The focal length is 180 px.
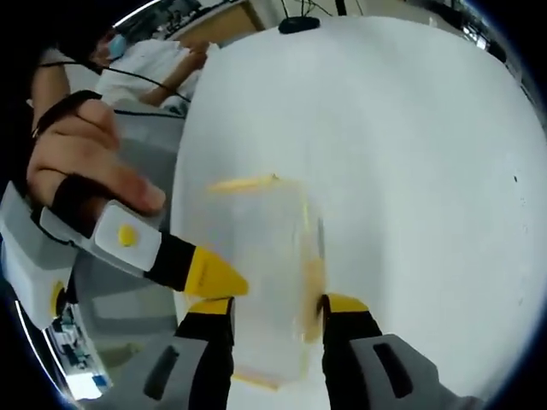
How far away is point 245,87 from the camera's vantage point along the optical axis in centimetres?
26.5

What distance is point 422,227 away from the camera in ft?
0.471

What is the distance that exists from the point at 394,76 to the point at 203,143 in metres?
0.331

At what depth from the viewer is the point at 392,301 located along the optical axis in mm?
142

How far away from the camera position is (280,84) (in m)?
0.238

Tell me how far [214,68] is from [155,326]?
22.40 inches

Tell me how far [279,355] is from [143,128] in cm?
43.4

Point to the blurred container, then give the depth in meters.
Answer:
(261, 255), 0.202 meters

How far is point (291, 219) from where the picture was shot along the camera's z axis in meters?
0.196

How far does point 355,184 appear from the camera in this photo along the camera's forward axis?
17.8cm

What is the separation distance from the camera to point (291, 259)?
0.189 m

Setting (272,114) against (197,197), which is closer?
(272,114)

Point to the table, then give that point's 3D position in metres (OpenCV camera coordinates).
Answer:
(411, 154), at (0.155, -0.065, 0.158)

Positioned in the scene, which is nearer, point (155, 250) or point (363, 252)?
point (155, 250)

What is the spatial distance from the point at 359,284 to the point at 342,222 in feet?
0.219

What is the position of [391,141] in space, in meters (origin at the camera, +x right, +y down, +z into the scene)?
(0.133, -0.081, 0.169)

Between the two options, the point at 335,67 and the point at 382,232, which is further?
the point at 335,67

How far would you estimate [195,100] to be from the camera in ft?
1.041

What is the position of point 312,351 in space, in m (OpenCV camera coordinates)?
(0.041, 0.162, 0.159)
